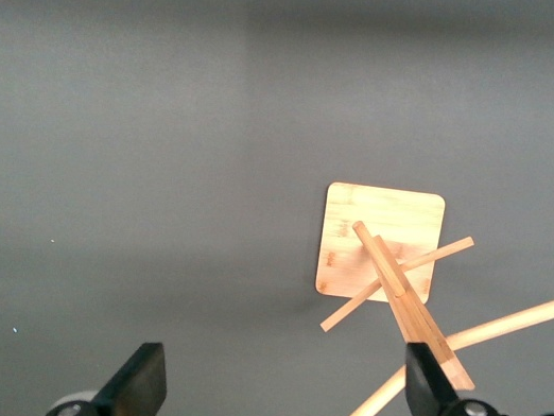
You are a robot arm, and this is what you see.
What's the distance from my viewpoint to the point at (486, 70) in inches? Answer in a sentence. -> I'd estimate 20.7 inches.
How much is the distance from the point at (145, 258) to the point at (416, 149) in inches? Answer in a sentence. -> They're about 16.3 inches apart.
Depth estimate for the point at (180, 140), please. In inches, please. Tell me briefly. -> 22.8 inches.
If I'm looking through this camera, how far away is the point at (92, 48) in inches? Tell me briefly. -> Around 22.5 inches.
Tell me if the point at (19, 310) is farther away than the point at (279, 38). -> yes
depth from camera for the point at (145, 258)
In inches, please. Tell me briefly. -> Looks like 24.0 inches.
How far off is the point at (416, 149) from whoever took this picture in inches? Tell me briefly. -> 21.6 inches.
